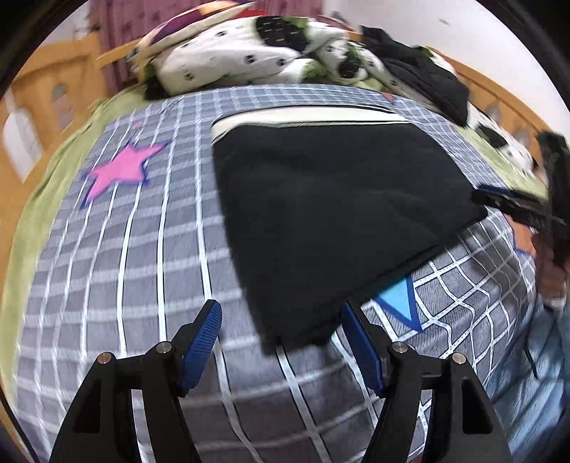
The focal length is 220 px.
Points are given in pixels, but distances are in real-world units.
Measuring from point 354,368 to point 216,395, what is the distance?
9.1 cm

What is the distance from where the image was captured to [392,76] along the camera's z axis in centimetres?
56.0

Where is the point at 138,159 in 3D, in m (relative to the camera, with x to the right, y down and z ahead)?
(-0.227, -0.140, 0.273)

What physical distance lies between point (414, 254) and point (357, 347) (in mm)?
105

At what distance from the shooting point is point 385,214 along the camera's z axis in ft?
0.562

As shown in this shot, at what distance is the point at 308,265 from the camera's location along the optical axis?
0.144m

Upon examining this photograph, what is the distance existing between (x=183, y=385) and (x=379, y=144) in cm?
29.3

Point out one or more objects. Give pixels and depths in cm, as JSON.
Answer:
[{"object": "black pants", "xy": [331, 214], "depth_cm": 16.9}, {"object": "grey checked bedspread", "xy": [125, 267], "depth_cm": 16.8}, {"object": "cream waistband", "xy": [303, 119], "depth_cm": 24.8}]

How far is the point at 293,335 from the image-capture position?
0.412 ft

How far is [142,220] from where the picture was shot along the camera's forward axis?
20.4 cm

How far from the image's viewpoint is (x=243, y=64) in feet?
1.337

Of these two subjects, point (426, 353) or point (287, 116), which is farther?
point (287, 116)

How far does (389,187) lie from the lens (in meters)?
0.193

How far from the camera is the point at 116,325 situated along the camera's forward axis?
135mm

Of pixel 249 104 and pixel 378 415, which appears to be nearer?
pixel 378 415

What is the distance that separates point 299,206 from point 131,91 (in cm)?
92.8

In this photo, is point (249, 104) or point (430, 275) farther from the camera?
point (249, 104)

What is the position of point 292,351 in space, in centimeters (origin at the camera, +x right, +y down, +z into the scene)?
(0.7, 6.9, 13.4)
